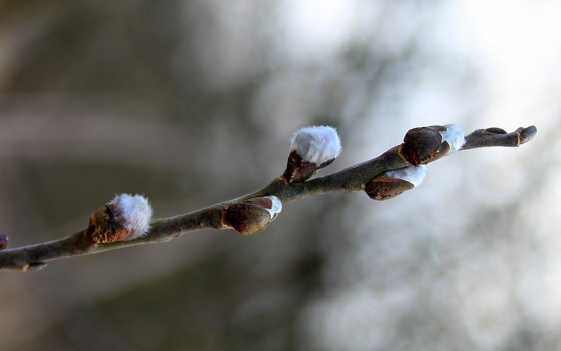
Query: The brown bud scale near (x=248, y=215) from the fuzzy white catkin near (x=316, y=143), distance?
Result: 17 mm
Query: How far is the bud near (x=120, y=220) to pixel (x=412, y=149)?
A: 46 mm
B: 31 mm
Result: A
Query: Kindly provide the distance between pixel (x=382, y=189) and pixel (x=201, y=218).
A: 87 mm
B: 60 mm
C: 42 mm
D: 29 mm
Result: D
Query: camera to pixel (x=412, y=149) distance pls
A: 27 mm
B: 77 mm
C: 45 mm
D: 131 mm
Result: B
